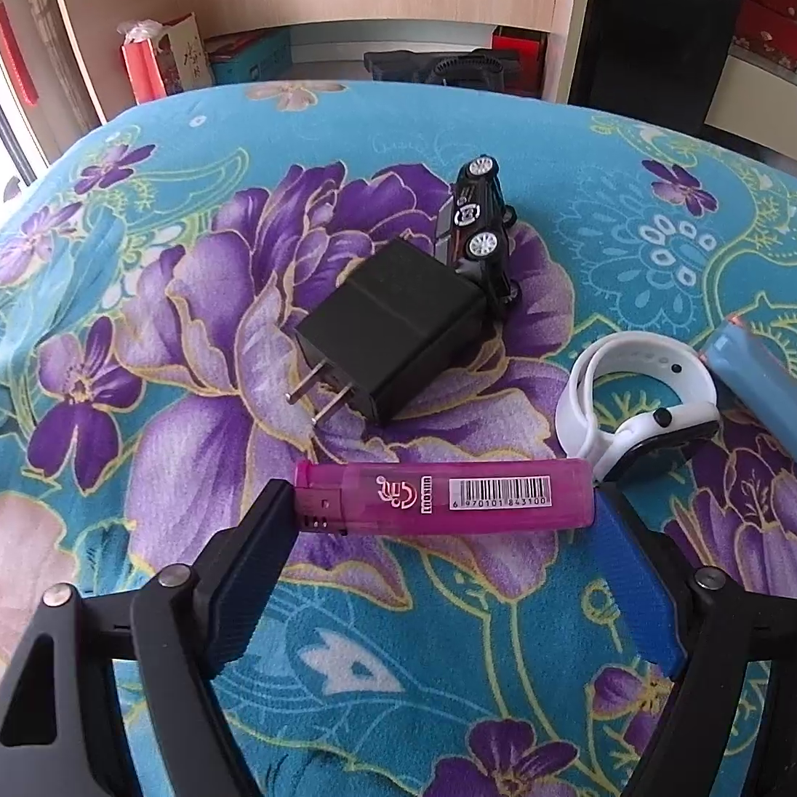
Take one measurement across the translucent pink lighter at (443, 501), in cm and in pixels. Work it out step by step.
Physical size ~ 1.9 cm
Endpoints: (443, 463), (444, 535)
Size in the image = sqrt((444 - 443)**2 + (535 - 463)**2) = 72 px
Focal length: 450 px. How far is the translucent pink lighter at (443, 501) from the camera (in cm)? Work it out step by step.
Distance from the camera = focal length * physical size / size in the image = 450 * 1.9 / 72 = 11.9 cm
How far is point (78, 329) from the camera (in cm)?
15.3
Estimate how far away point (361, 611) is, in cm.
11.3
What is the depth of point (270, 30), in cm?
108.8
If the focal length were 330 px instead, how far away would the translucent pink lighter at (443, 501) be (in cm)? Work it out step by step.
Distance from the camera = focal length * physical size / size in the image = 330 * 1.9 / 72 = 8.7 cm
